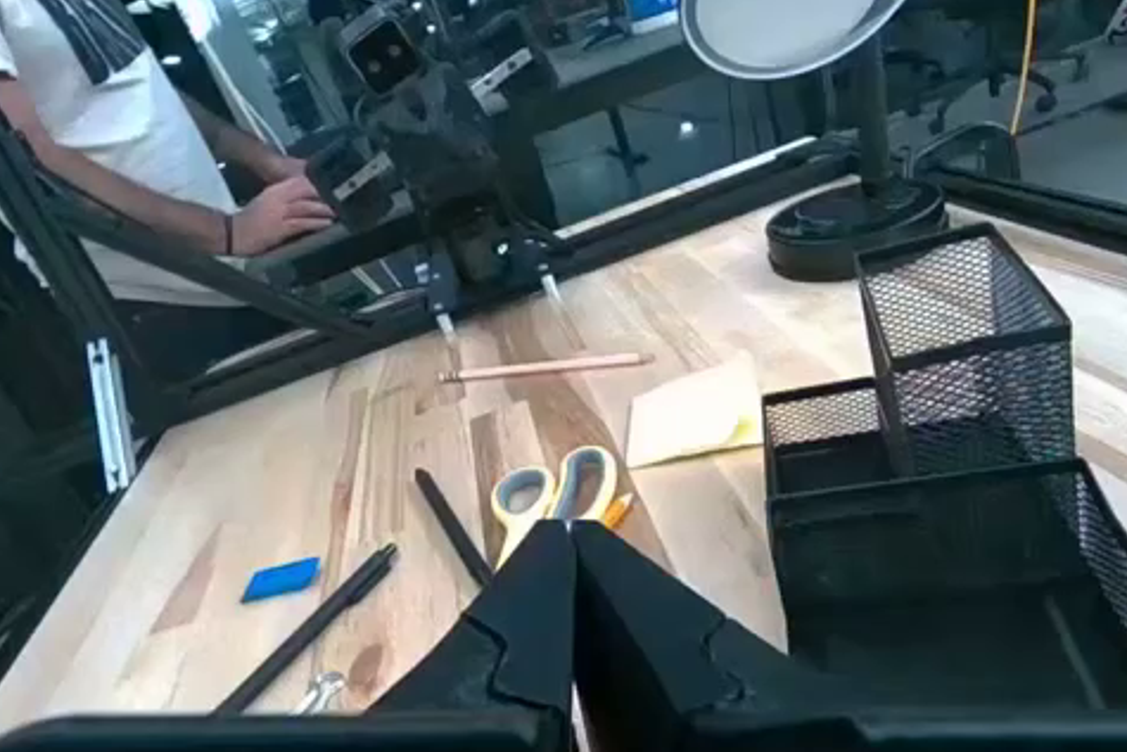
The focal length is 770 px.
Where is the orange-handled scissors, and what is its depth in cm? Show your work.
Location: (556, 494)
Opposite edges: (502, 521), (615, 466)
Size in the image = sqrt((615 - 502)**2 + (521 - 466)**2) = 126 px
Actual size ~ 6.9 cm
Distance from the camera = focal length * actual size / size in the image = 770 * 6.9 / 126 = 42.2 cm
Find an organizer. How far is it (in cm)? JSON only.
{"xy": [969, 394], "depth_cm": 25.0}
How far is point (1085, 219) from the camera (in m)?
0.477
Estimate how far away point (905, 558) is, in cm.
27.3
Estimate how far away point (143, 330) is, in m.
0.771
